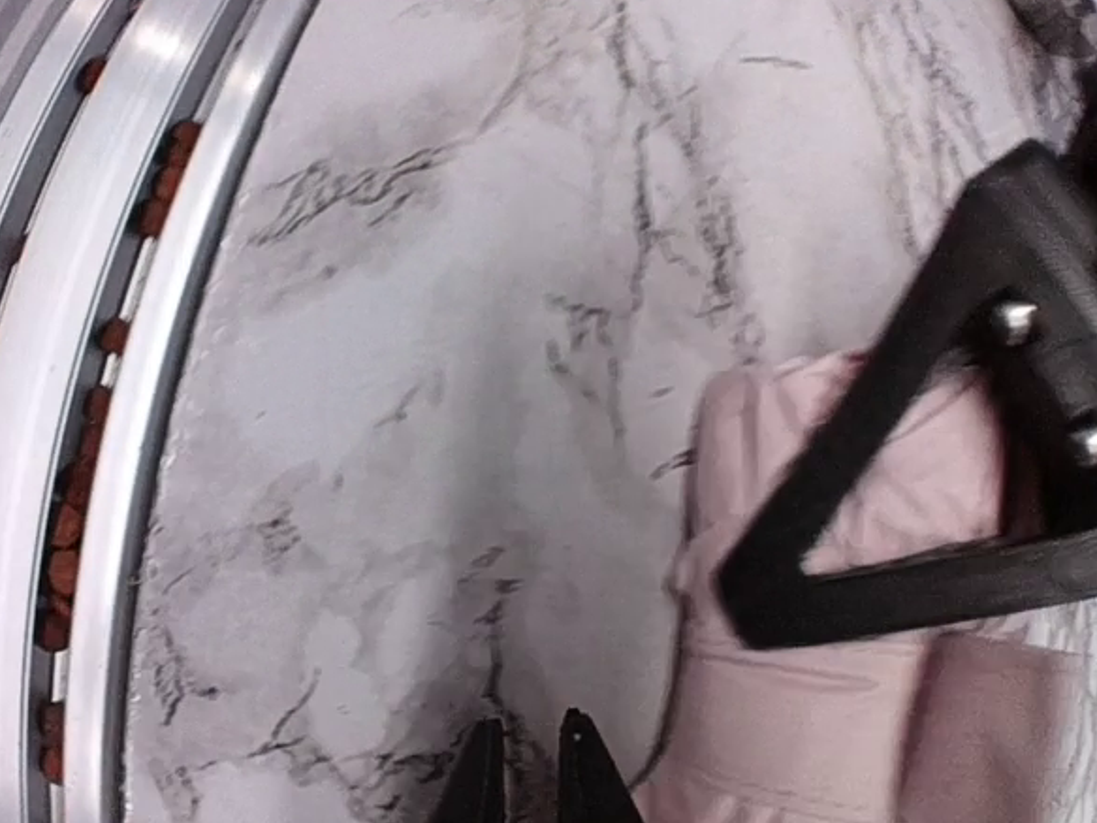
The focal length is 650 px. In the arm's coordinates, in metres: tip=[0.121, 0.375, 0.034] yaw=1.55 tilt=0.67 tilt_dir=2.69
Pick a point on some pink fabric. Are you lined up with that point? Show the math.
Pink fabric: at (823, 726)
Spot straight below the gripper: (491, 710)
Offset right in the image ≈ 0.041 m
Offset up in the image ≈ 0.003 m
Image right, in the arm's axes = (cos(yaw), sin(yaw)) = (cos(1.55), sin(1.55)) = (0.021, 1.000)
Image up, in the arm's axes = (-sin(yaw), cos(yaw)) = (-1.000, 0.021)
Move = offset right × image right + offset up × image up = 0.041 × (0.021, 1.000) + 0.003 × (-1.000, 0.021) = (-0.002, 0.041) m
New position = tip + move = (0.121, 0.375) + (-0.002, 0.041) = (0.119, 0.416) m
Distance to move = √((-0.002)² + 0.041²) = 0.041 m
Lined up (within 0.02 m)? 0.041 ≥ 0.02, so no
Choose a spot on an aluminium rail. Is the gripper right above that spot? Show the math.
Aluminium rail: at (147, 347)
Spot straight below the gripper: (491, 710)
Offset right in the image ≈ -0.065 m
Offset up in the image ≈ 0.067 m
Image right, in the arm's axes = (cos(yaw), sin(yaw)) = (cos(1.55), sin(1.55)) = (0.021, 1.000)
Image up, in the arm's axes = (-sin(yaw), cos(yaw)) = (-1.000, 0.021)
Move = offset right × image right + offset up × image up = -0.065 × (0.021, 1.000) + 0.067 × (-1.000, 0.021) = (-0.068, -0.064) m
New position = tip + move = (0.121, 0.375) + (-0.068, -0.064) = (0.053, 0.311) m
Distance to move = √((-0.068)² + (-0.064)²) = 0.093 m
Lined up (within 0.02 m)? 0.093 ≥ 0.02, so no
